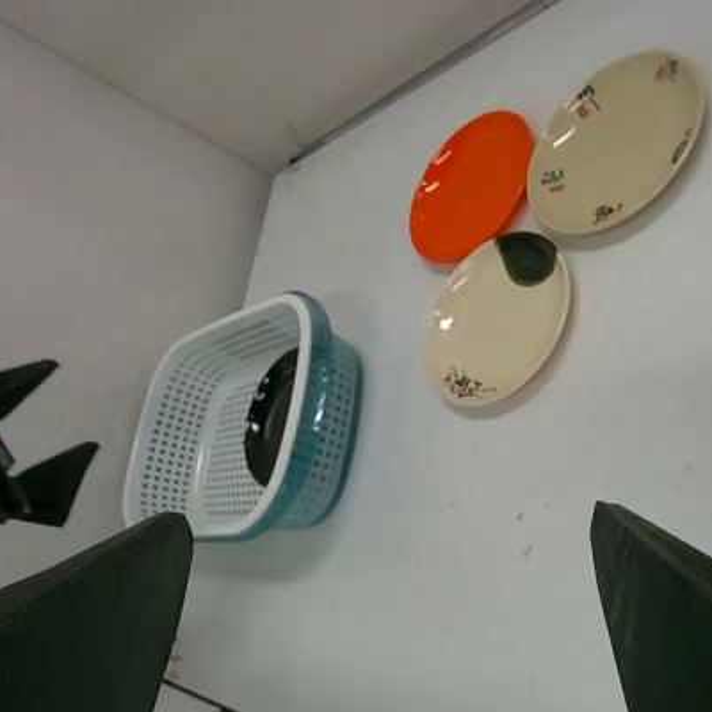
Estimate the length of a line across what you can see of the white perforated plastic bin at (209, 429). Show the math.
Real size ≈ 24.7 cm
Opposite edges: (222, 540), (276, 296)
Apparent size = √((276 - 222)² + (540 - 296)²) = 250 px
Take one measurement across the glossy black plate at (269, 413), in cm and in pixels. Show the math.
Real size ≈ 13.2 cm
Opposite edges: (252, 475), (283, 354)
Apparent size = √((283 - 252)² + (475 - 354)²) = 125 px
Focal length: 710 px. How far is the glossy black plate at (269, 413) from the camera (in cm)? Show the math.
Depth = focal length × real size / apparent size = 710 × 13.2 / 125 = 75.0 cm
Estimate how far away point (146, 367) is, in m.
0.911
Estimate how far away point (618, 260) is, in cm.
51.0
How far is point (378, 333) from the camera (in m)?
0.703
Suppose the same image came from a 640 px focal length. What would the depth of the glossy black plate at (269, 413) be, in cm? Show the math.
Depth = focal length × real size / apparent size = 640 × 13.2 / 125 = 67.6 cm
